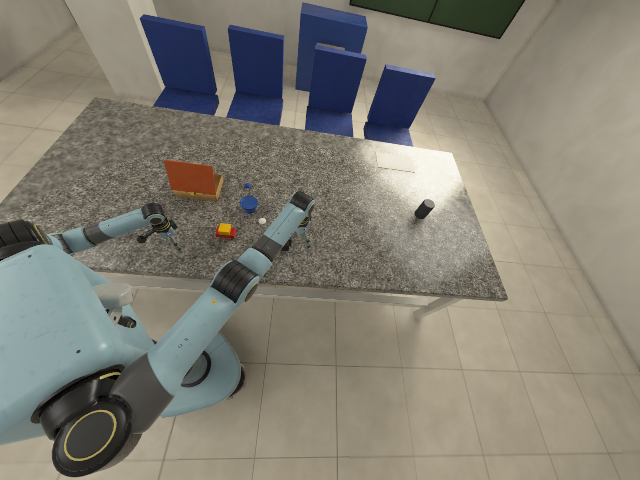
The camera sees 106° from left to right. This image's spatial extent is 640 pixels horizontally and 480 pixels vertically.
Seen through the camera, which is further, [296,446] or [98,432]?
[296,446]

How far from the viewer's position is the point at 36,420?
0.403 m

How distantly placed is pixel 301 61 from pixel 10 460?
13.880ft

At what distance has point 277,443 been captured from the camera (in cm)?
148.3

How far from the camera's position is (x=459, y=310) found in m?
2.133

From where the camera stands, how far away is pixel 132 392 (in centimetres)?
42.5

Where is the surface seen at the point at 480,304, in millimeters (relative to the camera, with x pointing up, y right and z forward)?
(-584, 1454, 2197)

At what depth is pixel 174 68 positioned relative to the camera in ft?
6.757

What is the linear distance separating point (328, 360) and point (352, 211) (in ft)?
3.601

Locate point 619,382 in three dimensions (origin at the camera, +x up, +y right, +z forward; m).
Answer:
(-1.194, 2.510, 2.032)

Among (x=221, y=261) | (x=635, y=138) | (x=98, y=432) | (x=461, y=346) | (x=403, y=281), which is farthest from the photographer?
(x=635, y=138)

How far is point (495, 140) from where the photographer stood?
366.2cm

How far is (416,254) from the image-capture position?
4.539ft

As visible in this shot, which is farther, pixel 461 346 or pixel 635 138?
pixel 635 138

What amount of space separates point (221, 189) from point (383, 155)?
45.25 inches

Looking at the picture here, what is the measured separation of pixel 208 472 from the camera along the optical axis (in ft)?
4.502

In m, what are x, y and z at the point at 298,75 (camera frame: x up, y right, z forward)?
(2.263, -0.296, 3.335)

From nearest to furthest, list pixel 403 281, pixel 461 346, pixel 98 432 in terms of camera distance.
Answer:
pixel 98 432
pixel 403 281
pixel 461 346

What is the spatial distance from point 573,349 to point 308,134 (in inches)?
114.02

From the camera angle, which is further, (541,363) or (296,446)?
(541,363)

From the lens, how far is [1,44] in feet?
8.596

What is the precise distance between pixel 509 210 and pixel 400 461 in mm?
2842

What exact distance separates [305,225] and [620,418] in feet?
9.759
